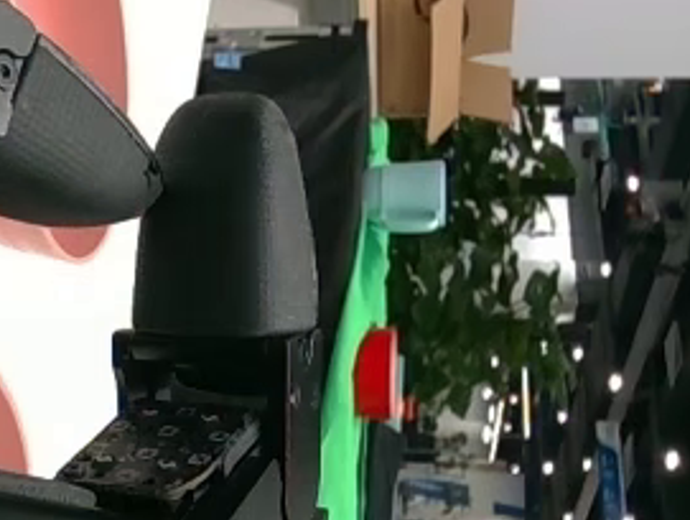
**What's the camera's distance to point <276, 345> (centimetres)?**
12.5

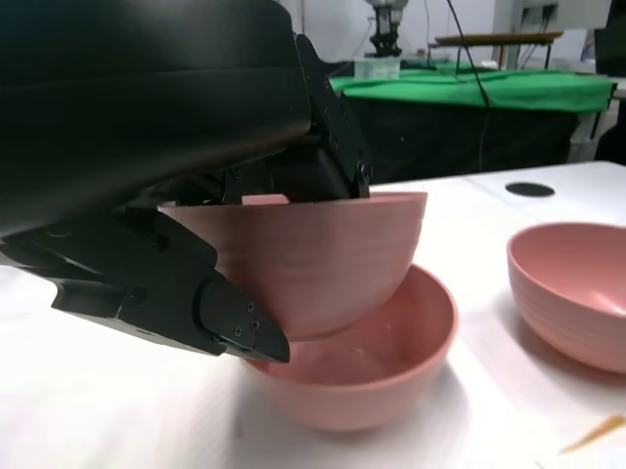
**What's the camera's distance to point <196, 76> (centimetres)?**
6.4

